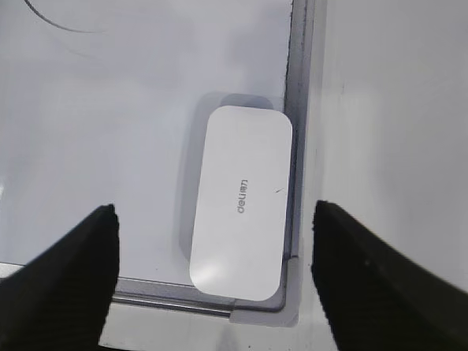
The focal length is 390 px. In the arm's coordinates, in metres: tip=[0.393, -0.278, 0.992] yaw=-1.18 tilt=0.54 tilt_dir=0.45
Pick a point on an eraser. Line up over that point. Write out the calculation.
Eraser: pixel (241, 203)
Where the gripper would land: (218, 208)
Gap right in the picture: about 0.016 m
Gap up in the picture: about 0.004 m
Picture right, in the arm's axes = (cos(yaw), sin(yaw)) = (cos(-1.18), sin(-1.18)) = (0.381, -0.925)
Picture up, in the arm's axes = (-sin(yaw), cos(yaw)) = (0.925, 0.381)
Move = gap right * picture right + gap up * picture up = 0.016 * (0.381, -0.925) + 0.004 * (0.925, 0.381) = (0.010, -0.013) m
Target = tip + move = (0.393, -0.278) + (0.010, -0.013) = (0.403, -0.291) m
Length of the move = sqrt(0.010^2 + (-0.013)^2) = 0.016 m
Lined up before moving (within 0.02 m)? 0.016 < 0.02, so yes
